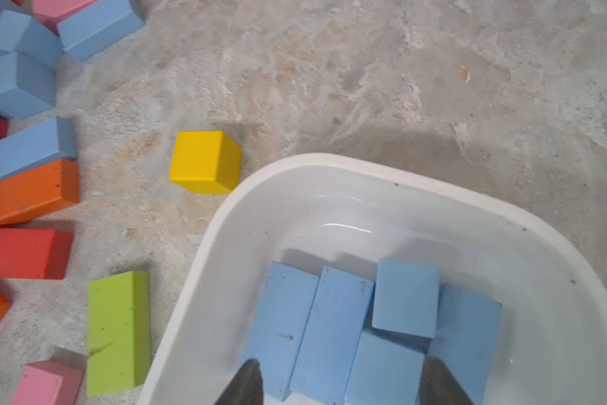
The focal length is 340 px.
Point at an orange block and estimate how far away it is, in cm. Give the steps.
Pixel: (39, 191)
Endpoints: (22, 172), (37, 217)
Size in pixels = sqrt((37 - 22)^2 + (217 - 172)^2) = 47 px
Real size: about 3.2 cm
Depth = focal length * real size / size in pixels = 340 * 3.2 / 47 = 23.1 cm
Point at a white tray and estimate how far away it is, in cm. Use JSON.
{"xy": [320, 210], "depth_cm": 20.1}
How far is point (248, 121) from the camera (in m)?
0.241
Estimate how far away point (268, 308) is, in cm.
18.4
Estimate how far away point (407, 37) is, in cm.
23.9
